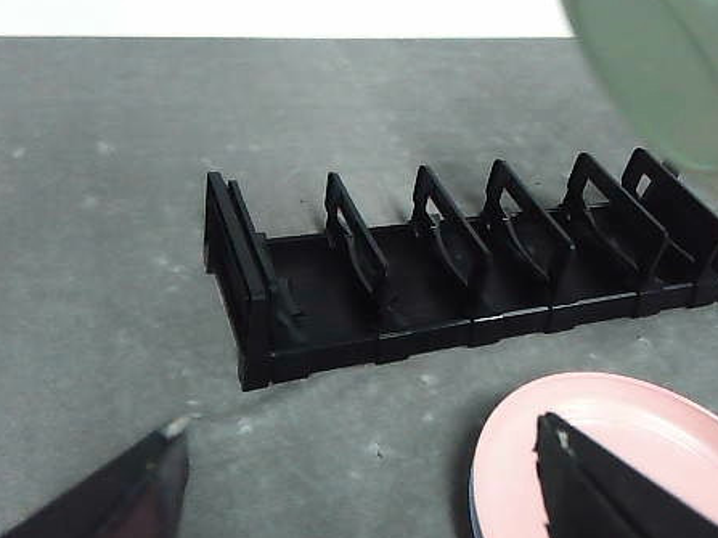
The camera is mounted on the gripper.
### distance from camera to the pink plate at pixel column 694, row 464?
Depth: 445 mm.

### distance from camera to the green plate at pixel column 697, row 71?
Depth: 293 mm.

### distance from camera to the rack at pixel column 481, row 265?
Depth: 460 mm.

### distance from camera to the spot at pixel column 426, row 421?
Depth: 445 mm.

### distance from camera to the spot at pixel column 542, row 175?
Depth: 672 mm.

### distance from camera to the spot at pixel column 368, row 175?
Depth: 628 mm.

